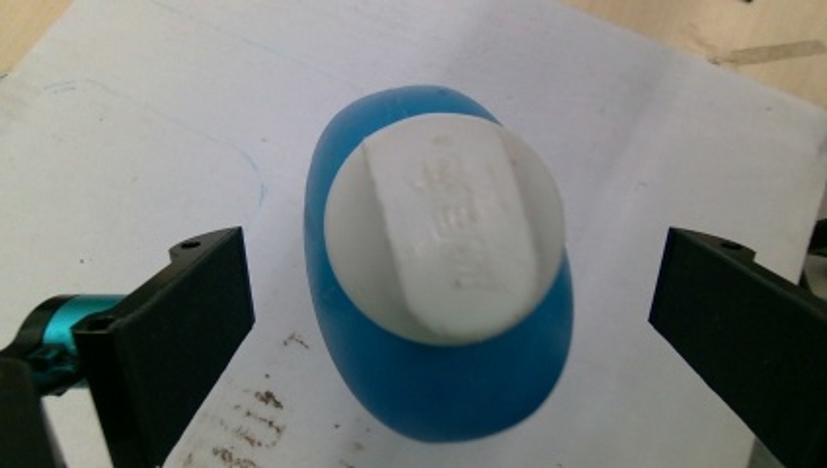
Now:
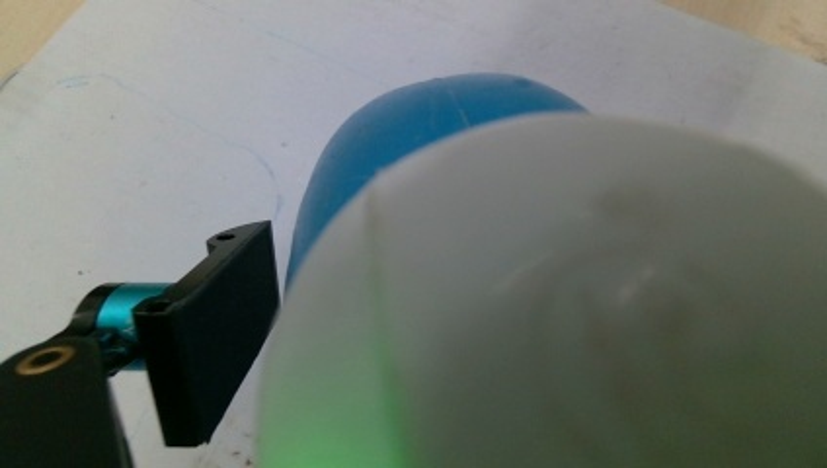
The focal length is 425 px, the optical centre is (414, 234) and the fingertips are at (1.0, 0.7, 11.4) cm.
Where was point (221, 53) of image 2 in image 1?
[201, 59]
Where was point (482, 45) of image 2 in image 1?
[435, 50]
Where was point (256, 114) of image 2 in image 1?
[237, 113]
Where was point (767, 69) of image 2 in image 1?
[670, 67]
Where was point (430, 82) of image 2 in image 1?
[386, 92]
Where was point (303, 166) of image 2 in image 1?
[283, 159]
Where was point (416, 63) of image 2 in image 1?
[378, 66]
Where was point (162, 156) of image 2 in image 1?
[152, 154]
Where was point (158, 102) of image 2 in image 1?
[144, 104]
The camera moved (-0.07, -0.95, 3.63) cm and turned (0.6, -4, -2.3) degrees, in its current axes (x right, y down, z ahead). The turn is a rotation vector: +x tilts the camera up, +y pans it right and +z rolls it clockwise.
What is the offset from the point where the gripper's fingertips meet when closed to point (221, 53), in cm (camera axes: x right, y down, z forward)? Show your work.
In image 1: (201, 59)
Lens distortion: small
Corrected for the turn = (201, 59) rotated by (-0.6, 4, 2.3) degrees = (244, 62)
Disparity in x = 244 - 221 = 23 px
Pixels from centre = 244 - 414 = -170 px
Depth = (focal length · move right - pixels from centre · move ahead) / disparity = (425 · (-0.07) - (-170) · 3.63) / 23 = (-29.75 - (-617.1)) / 23 = 587.35 / 23 = 25.5 cm
Right of the camera = (x - centre x) · depth / focal length = (221 - 414) · 25.5 / 425 = -11.6 cm
Down from the camera = (y - centre y) · depth / focal length = (53 - 234) · 25.5 / 425 = -10.9 cm
Offset = (right, down, depth) - fingertips = (-11.6, -10.9, 25.5) - (1.0, 0.7, 11.4) = (-12.6, -11.6, 14.1) cm
Would the fingertips close on that exact spot? no
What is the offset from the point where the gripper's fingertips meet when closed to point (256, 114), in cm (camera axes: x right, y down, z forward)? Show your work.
In image 1: (237, 113)
Lens distortion: small
Corrected for the turn = (237, 113) rotated by (-0.6, 4, 2.3) degrees = (276, 115)
Disparity in x = 276 - 256 = 20 px
Pixels from centre = 276 - 414 = -138 px
Depth = (focal length · move right - pixels from centre · move ahead) / disparity = (425 · (-0.07) - (-138) · 3.63) / 20 = (-29.75 - (-500.94)) / 20 = 471.19 / 20 = 23.6 cm
Right of the camera = (x - centre x) · depth / focal length = (256 - 414) · 23.6 / 425 = -8.8 cm
Down from the camera = (y - centre y) · depth / focal length = (114 - 234) · 23.6 / 425 = -6.7 cm
Offset = (right, down, depth) - fingertips = (-8.8, -6.7, 23.6) - (1.0, 0.7, 11.4) = (-9.8, -7.4, 12.2) cm
Would the fingertips close on that exact spot? no
